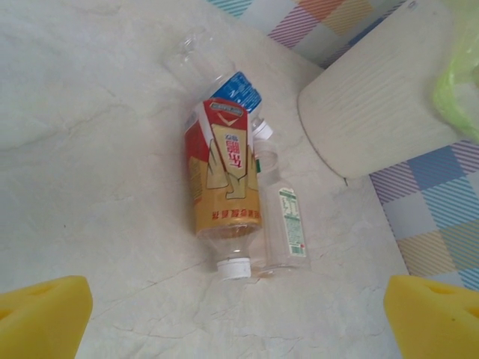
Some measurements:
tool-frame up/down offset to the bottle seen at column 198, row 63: 4.6 centimetres up.
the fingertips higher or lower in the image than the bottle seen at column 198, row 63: Lower.
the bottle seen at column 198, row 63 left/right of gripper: Left.
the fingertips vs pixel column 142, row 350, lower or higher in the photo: Higher.
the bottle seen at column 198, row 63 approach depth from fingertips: 29.6 centimetres.
